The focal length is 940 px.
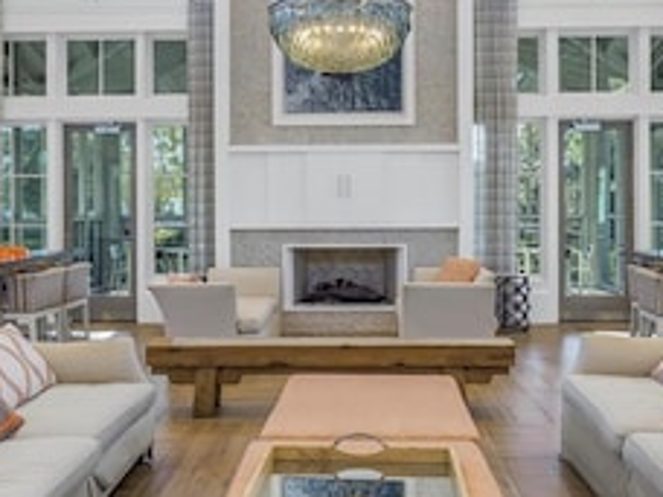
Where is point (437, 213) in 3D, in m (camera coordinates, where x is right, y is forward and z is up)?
(1.03, 9.05, 0.34)

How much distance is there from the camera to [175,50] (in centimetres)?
990

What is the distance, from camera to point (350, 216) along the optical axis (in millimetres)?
9066

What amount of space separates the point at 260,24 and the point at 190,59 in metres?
0.88

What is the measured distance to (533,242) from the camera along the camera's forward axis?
9.87 meters

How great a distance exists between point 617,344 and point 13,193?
7442 millimetres

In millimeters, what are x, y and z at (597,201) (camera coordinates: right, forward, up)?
(2813, 9894, 490)

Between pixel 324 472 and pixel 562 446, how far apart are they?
73.8 inches

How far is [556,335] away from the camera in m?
8.86

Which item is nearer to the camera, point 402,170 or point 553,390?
point 553,390

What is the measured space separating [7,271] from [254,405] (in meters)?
2.29

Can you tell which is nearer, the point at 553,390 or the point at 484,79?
the point at 553,390

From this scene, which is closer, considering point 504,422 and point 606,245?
point 504,422

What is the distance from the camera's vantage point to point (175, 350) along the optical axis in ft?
17.4

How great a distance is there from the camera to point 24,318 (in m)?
7.06

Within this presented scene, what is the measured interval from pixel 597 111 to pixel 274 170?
134 inches

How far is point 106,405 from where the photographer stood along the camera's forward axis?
12.4ft

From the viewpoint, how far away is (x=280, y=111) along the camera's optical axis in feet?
29.9

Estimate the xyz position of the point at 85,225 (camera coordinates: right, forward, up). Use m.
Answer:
(-2.63, 10.08, 0.25)

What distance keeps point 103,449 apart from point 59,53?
733cm

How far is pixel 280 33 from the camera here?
690 centimetres
